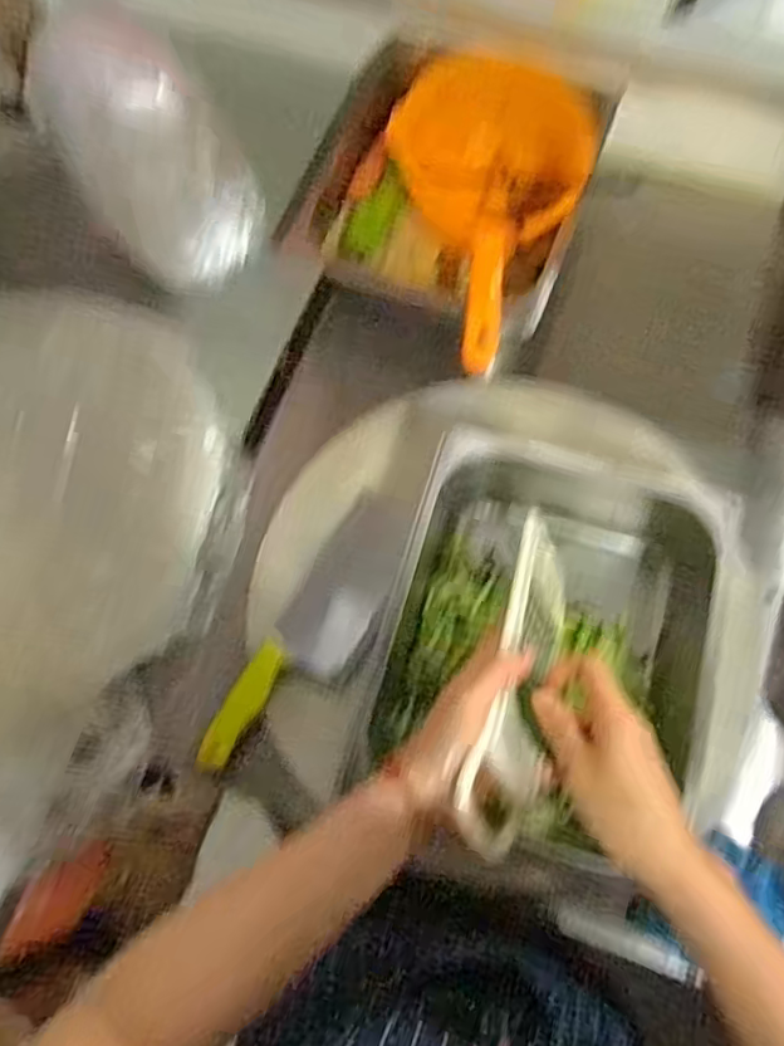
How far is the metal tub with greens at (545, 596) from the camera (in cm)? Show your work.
Edges: (596, 458), (493, 859)
True span ≈ 36.1 cm
Span in pixels = √((596 - 493)² + (859 - 458)²) = 414 px
Focal length ≈ 740 px
Depth = focal length · true span / span in pixels = 740 · 36.1 / 414 = 64.5 cm
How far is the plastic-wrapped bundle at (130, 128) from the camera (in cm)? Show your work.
Edges: (50, 0), (229, 278)
True span ≈ 30.8 cm
Span in pixels = √((229 - 50)² + (278 - 0)²) = 331 px
Depth = focal length · true span / span in pixels = 740 · 30.8 / 331 = 68.9 cm
